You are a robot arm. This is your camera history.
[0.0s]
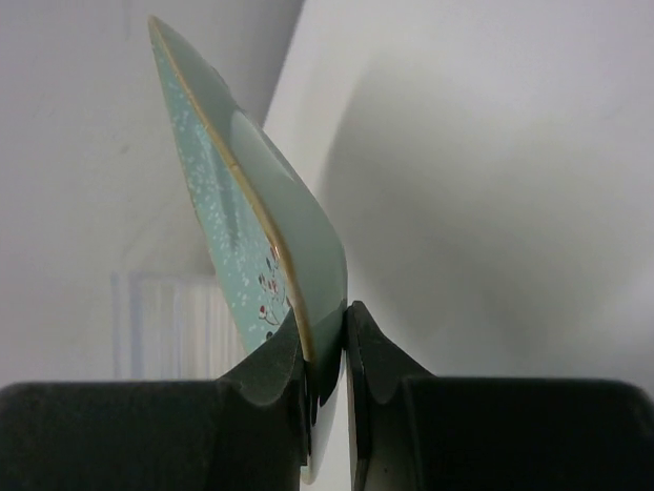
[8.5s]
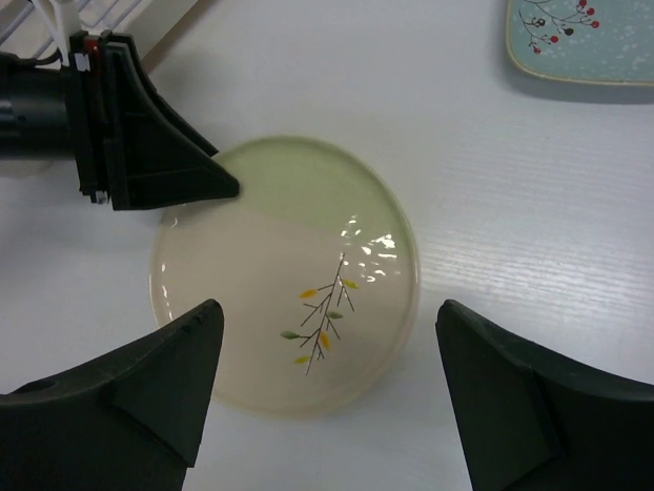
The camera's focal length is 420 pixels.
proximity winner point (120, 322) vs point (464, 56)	point (464, 56)
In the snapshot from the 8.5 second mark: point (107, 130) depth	25.5 cm
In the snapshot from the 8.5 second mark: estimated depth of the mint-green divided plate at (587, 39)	26.6 cm
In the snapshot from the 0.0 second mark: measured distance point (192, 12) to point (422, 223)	33.1 cm
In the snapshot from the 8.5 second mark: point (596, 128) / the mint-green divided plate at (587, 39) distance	5.9 cm
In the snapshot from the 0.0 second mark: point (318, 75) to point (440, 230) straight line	19.7 cm
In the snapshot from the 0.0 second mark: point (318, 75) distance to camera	35.3 cm
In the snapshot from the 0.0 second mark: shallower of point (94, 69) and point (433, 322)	point (433, 322)
